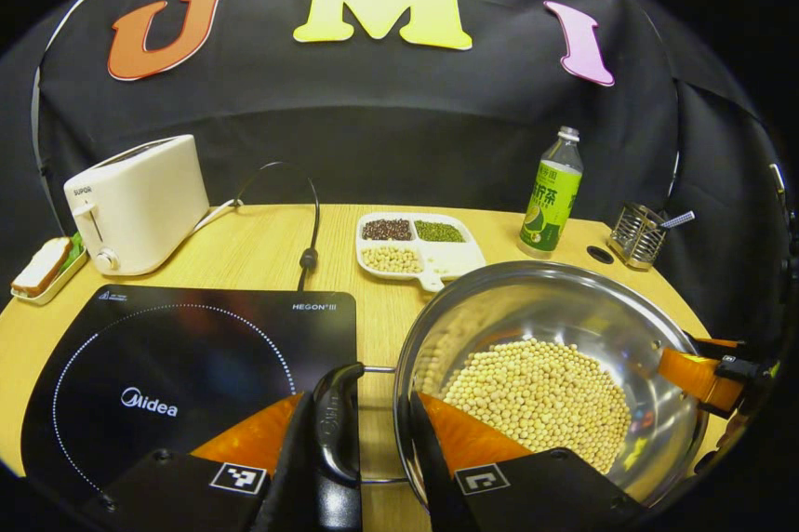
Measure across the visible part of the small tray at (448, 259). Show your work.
Actual size ~ 15.3 cm
Edges: (355, 249), (482, 254)
Apparent size = sqrt((482 - 355)**2 + (254 - 249)**2) = 127 px
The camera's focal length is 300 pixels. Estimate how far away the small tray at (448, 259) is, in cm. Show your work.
Distance from the camera = focal length * actual size / apparent size = 300 * 15.3 / 127 = 36.1 cm
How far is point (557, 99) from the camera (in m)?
0.418
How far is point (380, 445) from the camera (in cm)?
16.1
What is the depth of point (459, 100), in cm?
46.1
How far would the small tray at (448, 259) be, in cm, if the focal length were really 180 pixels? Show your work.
Distance from the camera = focal length * actual size / apparent size = 180 * 15.3 / 127 = 21.7 cm
